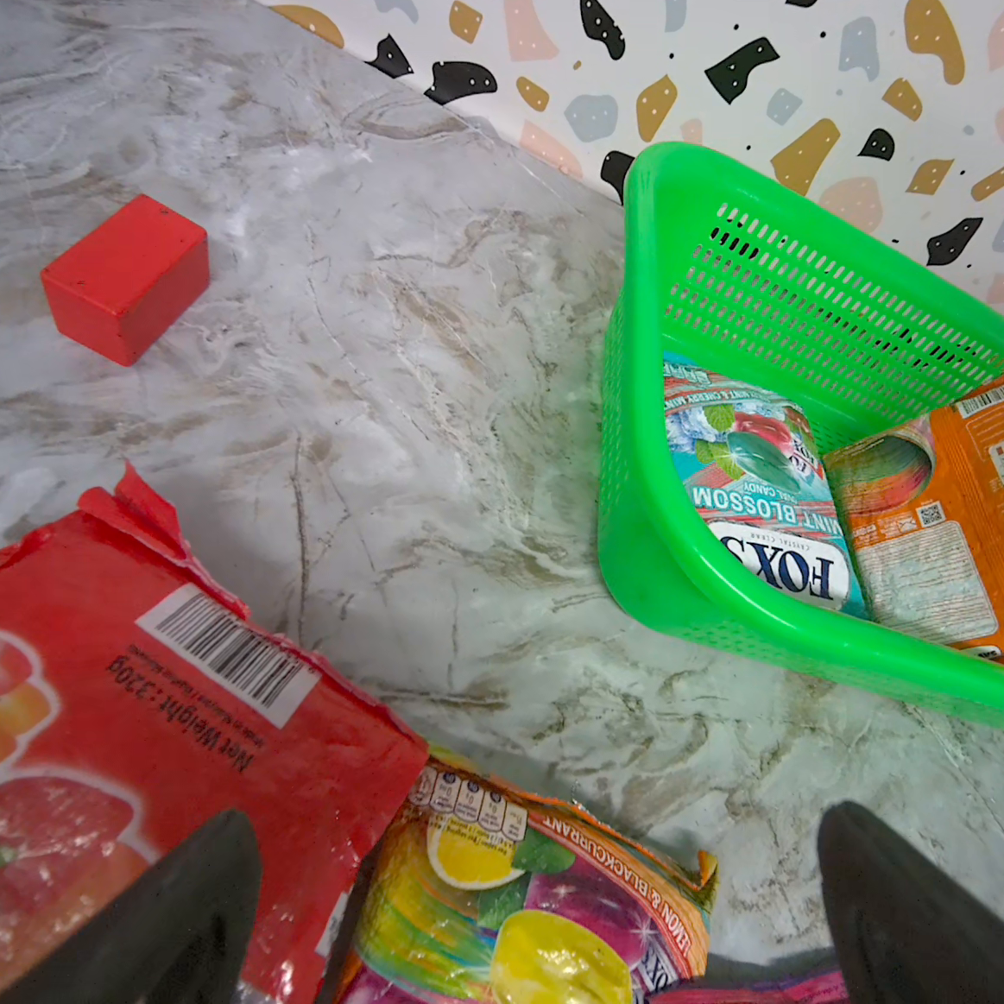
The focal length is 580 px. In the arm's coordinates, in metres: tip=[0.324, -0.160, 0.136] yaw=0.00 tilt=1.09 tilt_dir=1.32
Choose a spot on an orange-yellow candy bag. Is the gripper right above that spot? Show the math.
Orange-yellow candy bag: pixel (526, 901)
Where the gripper would land: (392, 865)
Gap right in the picture ≈ 0.040 m
Gap up in the picture ≈ -0.009 m
Picture right, in the arm's axes = (cos(yaw), sin(yaw)) = (cos(0.00), sin(0.00)) = (1.000, 0.000)
Picture up, in the arm's axes = (-sin(yaw), cos(yaw)) = (0.000, 1.000)
Move = gap right × picture right + gap up × picture up = 0.040 × (1.000, 0.000) + (-0.009) × (0.000, 1.000) = (0.040, -0.009) m
New position = tip + move = (0.324, -0.160) + (0.040, -0.009) = (0.364, -0.169) m
Length of the move = √(0.040² + (-0.009)²) = 0.041 m
Lined up (within 0.02 m)? 0.041 ≥ 0.02, so no
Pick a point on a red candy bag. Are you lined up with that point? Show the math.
Red candy bag: pixel (94, 730)
Where the gripper would land: (392, 865)
Gap right in the picture ≈ -0.080 m
Gap up in the picture ≈ 0.023 m
Picture right, in the arm's axes = (cos(yaw), sin(yaw)) = (cos(0.00), sin(0.00)) = (1.000, 0.000)
Picture up, in the arm's axes = (-sin(yaw), cos(yaw)) = (0.000, 1.000)
Move = gap right × picture right + gap up × picture up = -0.080 × (1.000, 0.000) + 0.023 × (0.000, 1.000) = (-0.080, 0.023) m
New position = tip + move = (0.324, -0.160) + (-0.080, 0.023) = (0.244, -0.137) m
Length of the move = √((-0.080)² + 0.023²) = 0.083 m
Lined up (within 0.02 m)? 0.083 ≥ 0.02, so no
